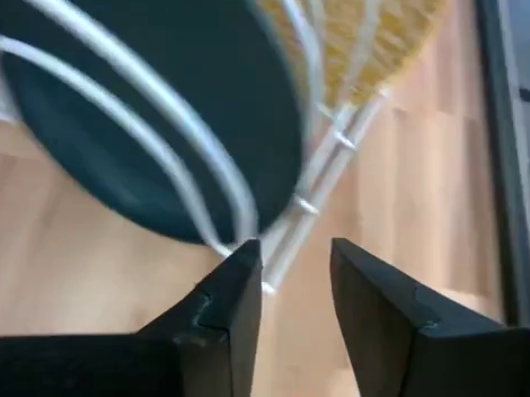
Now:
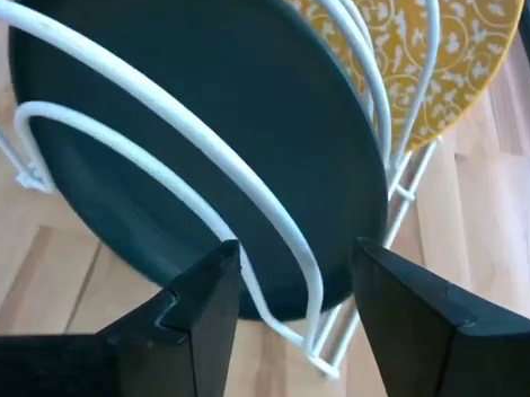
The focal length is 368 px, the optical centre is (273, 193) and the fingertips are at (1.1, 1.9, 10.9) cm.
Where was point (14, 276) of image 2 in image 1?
out of view
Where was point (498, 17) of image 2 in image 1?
out of view
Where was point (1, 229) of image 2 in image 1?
out of view
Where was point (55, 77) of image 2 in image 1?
[22, 19]
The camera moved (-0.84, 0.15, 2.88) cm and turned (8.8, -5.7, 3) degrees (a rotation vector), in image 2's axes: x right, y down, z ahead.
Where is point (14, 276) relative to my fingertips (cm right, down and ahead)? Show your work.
In image 1: out of view, so can't triangulate
Estimated depth ~ 23.5 cm
Right of the camera ~ -16.8 cm
Down from the camera ~ 5.4 cm
Offset = (right, down, depth) - fingertips = (-16.8, 5.4, 23.5) - (1.1, 1.9, 10.9) = (-17.9, 3.5, 12.6) cm
Between the fingers? no
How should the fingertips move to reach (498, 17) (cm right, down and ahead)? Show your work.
In image 1: out of view, so can't triangulate
Estimated depth ~ 20.5 cm
Right of the camera ~ 12.7 cm
Down from the camera ~ -9.9 cm
Offset = (right, down, depth) - fingertips = (12.7, -9.9, 20.5) - (1.1, 1.9, 10.9) = (11.6, -11.8, 9.6) cm
Between the fingers? no
